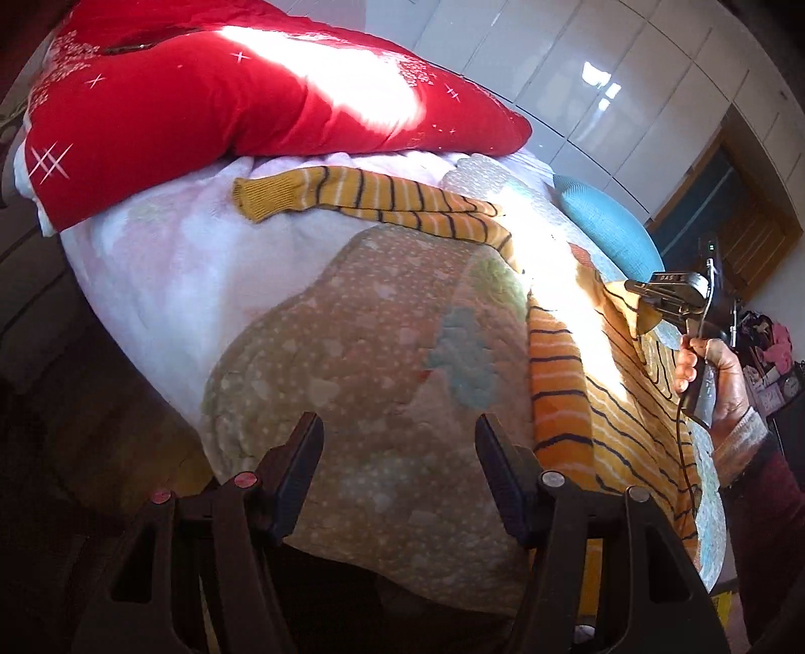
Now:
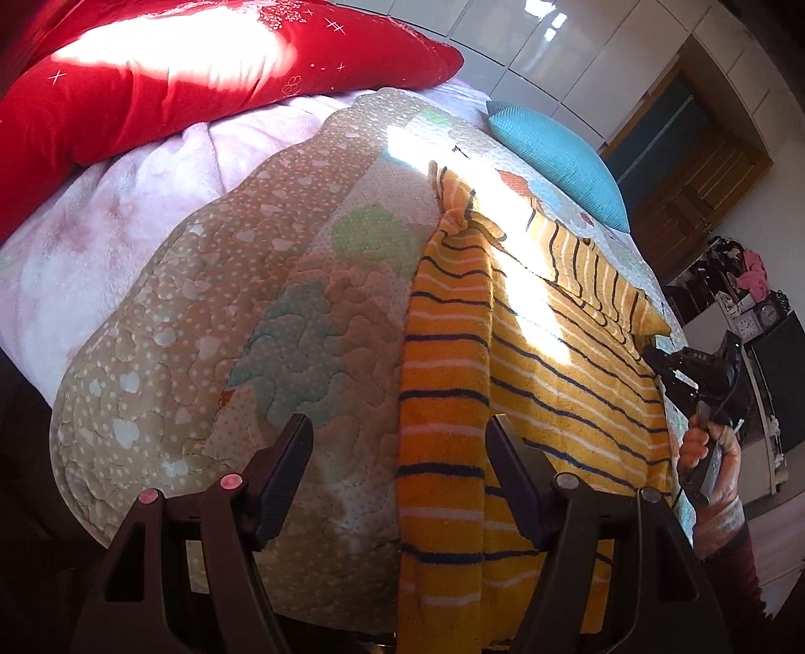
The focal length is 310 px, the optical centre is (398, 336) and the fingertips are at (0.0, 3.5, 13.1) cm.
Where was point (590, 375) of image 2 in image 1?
[639, 412]
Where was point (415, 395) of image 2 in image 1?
[543, 395]
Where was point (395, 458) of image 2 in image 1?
[531, 439]
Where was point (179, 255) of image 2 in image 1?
[362, 261]
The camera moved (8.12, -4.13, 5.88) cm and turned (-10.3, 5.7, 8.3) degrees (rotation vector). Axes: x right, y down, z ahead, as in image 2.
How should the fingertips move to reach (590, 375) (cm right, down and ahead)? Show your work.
Match in image 1: (639, 412)
Lens distortion: too large to triangulate
Estimated depth ≈ 26.1 cm
Right of the camera ≈ 18.8 cm
Down from the camera ≈ 3.8 cm
Offset = (right, down, depth) − fingertips = (18.8, 3.8, 26.1) − (0.0, 3.5, 13.1) = (18.8, 0.3, 13.0) cm
Between the fingers? no
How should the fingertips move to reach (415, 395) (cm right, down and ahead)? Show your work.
Match in image 1: (543, 395)
Lens distortion: too large to triangulate
Estimated depth ≈ 16.3 cm
Right of the camera = (x − centre x) × depth / focal length = (415 − 398) × 16.3 / 310 = 0.9 cm
Down from the camera = (y − centre y) × depth / focal length = (395 − 336) × 16.3 / 310 = 3.1 cm
Offset = (right, down, depth) − fingertips = (0.9, 3.1, 16.3) − (0.0, 3.5, 13.1) = (0.9, -0.4, 3.2) cm
Between the fingers? no
